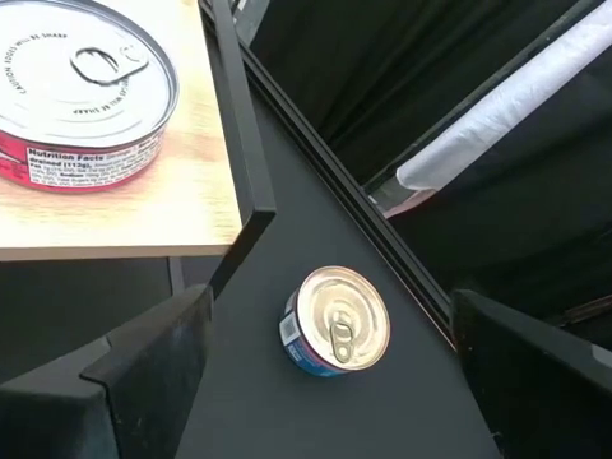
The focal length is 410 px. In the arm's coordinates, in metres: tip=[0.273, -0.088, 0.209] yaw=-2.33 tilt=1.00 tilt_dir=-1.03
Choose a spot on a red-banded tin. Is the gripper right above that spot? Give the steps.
Red-banded tin: pixel (52, 93)
Going straight down, the gripper lands at: (185, 422)
Offset right in the picture ≈ -0.095 m
Offset up in the picture ≈ 0.085 m
Picture right, in the arm's axes = (cos(yaw), sin(yaw)) = (cos(-2.33), sin(-2.33)) = (-0.688, -0.725)
Picture up, in the arm's axes = (-sin(yaw), cos(yaw)) = (0.725, -0.688)
Move = offset right · picture right + offset up · picture up = -0.095 · (-0.688, -0.725) + 0.085 · (0.725, -0.688) = (0.127, 0.010) m
Target = tip + move = (0.273, -0.088) + (0.127, 0.010) = (0.400, -0.078) m
Distance to move = √(0.127² + 0.010²) = 0.127 m
Lined up (within 0.02 m)? 0.127 ≥ 0.02, so no
